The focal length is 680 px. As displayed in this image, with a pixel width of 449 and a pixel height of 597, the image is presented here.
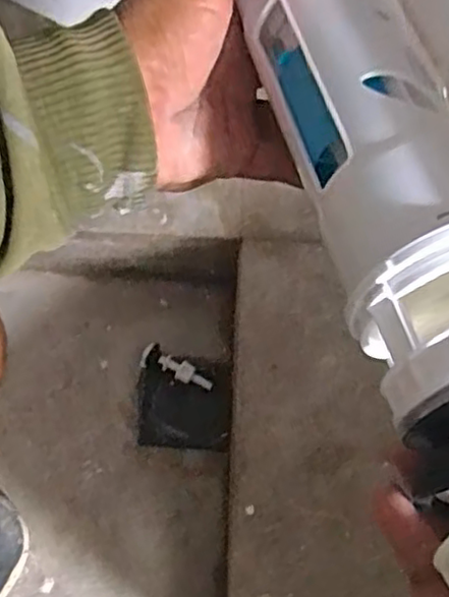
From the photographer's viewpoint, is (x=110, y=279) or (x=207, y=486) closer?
(x=207, y=486)

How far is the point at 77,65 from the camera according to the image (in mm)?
313

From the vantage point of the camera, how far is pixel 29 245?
12.71 inches

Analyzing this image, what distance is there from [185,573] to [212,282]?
32.4cm

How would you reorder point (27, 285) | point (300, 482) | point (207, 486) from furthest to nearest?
point (27, 285) → point (207, 486) → point (300, 482)

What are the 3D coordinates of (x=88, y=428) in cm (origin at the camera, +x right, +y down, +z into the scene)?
(-15.0, 14.5, 72.7)

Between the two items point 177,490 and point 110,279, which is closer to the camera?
point 177,490

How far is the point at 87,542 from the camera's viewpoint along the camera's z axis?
672 mm

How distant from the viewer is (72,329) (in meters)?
0.777

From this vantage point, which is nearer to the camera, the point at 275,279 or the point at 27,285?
the point at 275,279

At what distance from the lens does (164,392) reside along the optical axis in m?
0.739

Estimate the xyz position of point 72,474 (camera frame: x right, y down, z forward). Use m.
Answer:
(-0.164, 0.191, 0.703)

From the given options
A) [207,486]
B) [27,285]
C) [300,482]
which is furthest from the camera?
[27,285]

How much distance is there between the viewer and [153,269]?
0.796 m

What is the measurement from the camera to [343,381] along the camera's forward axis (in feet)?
2.148

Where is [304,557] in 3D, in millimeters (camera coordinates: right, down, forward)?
(74, 239, 587)

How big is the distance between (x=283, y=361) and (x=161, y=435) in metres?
0.160

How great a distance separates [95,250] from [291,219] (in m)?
0.214

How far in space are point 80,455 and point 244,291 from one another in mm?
248

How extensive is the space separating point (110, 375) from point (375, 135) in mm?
521

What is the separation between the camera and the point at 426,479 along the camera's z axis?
246mm

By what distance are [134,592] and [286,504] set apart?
195mm

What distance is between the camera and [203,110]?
1.175 ft
